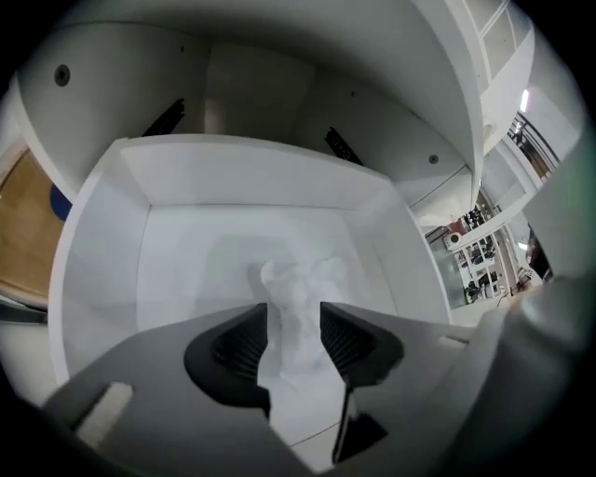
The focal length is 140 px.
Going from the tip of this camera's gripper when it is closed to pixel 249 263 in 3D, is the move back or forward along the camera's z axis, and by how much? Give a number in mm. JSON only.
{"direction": "forward", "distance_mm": 24}

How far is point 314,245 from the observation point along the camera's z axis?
0.173 m

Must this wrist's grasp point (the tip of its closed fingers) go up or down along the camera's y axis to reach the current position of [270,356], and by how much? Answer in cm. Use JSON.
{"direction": "down", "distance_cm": 5.7}

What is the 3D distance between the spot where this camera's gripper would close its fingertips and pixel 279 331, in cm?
4.4

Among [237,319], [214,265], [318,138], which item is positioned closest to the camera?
[237,319]

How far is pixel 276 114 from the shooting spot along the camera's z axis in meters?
0.454

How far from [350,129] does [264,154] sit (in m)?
0.294

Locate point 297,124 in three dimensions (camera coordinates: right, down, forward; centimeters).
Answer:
(0.8, -45.5, 48.3)

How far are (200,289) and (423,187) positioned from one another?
1.025ft

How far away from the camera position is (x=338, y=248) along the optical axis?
0.609 feet

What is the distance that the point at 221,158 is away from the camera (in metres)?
0.103

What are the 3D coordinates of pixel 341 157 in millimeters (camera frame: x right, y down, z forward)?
(114, -195, 315)

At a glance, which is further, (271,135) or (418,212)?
(271,135)

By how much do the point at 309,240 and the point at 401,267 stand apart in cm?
14.7

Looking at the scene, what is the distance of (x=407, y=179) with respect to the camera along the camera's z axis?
187 mm

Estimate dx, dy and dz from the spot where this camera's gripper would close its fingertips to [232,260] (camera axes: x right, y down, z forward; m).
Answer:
(-0.070, -0.030, 0.019)

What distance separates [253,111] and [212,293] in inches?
24.47

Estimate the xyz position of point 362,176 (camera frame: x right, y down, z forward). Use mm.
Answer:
(88, -78, 166)

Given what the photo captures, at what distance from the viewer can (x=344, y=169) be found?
0.488ft

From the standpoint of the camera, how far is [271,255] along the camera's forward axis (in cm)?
14.7

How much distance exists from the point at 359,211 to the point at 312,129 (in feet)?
1.184

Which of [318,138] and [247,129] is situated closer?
[318,138]

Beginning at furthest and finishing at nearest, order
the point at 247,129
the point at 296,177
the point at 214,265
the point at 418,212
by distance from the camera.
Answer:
the point at 247,129 → the point at 418,212 → the point at 296,177 → the point at 214,265

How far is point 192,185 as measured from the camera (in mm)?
116

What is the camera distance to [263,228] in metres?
0.157

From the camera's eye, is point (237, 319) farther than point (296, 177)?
No

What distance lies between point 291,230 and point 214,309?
11.7cm
